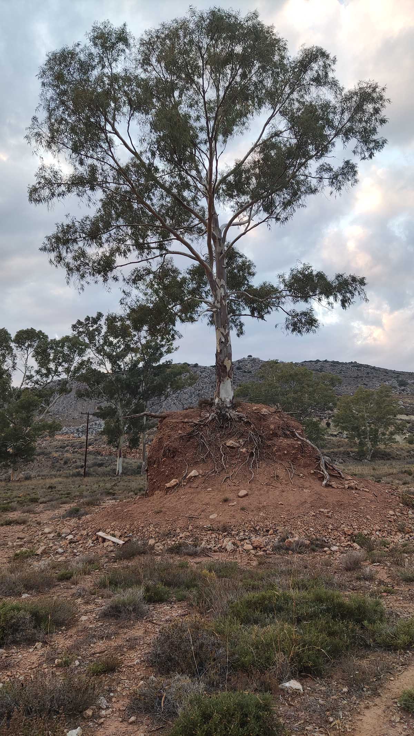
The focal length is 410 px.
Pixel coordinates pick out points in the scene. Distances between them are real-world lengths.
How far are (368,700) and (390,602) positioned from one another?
2.38m

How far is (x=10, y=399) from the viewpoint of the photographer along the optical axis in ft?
108

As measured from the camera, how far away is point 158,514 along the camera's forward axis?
404 inches

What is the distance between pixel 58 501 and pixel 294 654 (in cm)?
1426

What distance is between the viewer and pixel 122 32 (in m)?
12.9

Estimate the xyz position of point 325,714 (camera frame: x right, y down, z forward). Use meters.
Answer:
(0.89, 2.60, 3.09)

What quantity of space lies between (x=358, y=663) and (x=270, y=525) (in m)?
5.48

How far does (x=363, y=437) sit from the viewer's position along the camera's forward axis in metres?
39.6

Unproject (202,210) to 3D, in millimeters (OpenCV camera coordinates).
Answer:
(-197, -6660, 17422)

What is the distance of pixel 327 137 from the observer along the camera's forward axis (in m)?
14.7

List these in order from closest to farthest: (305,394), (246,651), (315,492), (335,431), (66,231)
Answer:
1. (246,651)
2. (315,492)
3. (66,231)
4. (305,394)
5. (335,431)

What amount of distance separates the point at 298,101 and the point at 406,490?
1463 centimetres

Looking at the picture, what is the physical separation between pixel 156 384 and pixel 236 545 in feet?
83.9

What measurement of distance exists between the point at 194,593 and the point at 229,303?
1338 cm

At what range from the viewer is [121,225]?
14797 mm

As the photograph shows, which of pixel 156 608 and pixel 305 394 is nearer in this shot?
pixel 156 608

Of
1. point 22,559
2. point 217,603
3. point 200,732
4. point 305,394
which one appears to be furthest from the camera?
point 305,394

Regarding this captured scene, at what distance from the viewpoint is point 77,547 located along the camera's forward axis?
9.37 m

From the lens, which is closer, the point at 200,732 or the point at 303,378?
the point at 200,732

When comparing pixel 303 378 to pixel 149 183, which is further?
pixel 303 378

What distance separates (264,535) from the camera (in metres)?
8.82

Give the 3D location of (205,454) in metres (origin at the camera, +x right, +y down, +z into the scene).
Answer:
(-0.06, 2.59, 12.33)

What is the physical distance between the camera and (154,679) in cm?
354
